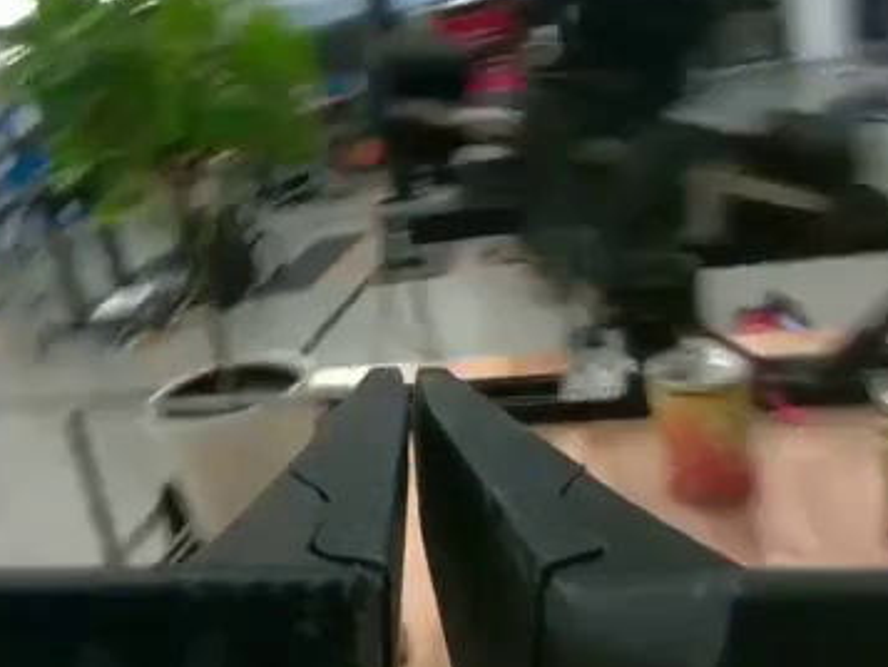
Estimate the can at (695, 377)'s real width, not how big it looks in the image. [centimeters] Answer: 6.3
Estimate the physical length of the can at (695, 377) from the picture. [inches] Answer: 4.7
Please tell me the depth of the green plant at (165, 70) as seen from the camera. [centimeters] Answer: 51.2
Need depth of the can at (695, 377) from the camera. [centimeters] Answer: 56.7
